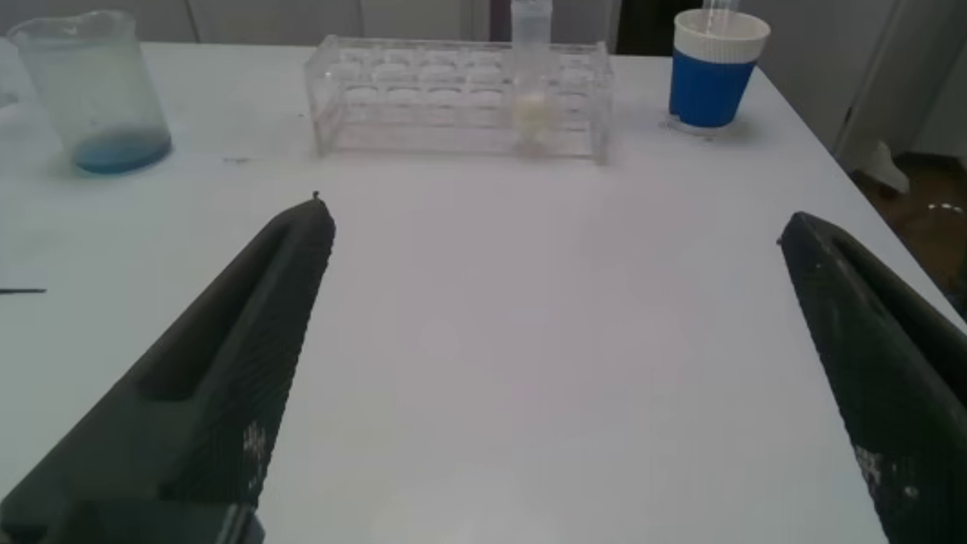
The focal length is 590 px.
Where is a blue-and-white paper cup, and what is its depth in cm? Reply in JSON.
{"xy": [717, 57], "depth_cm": 48.0}
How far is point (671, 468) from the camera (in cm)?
27.7
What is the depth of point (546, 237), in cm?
40.8
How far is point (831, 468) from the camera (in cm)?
27.9
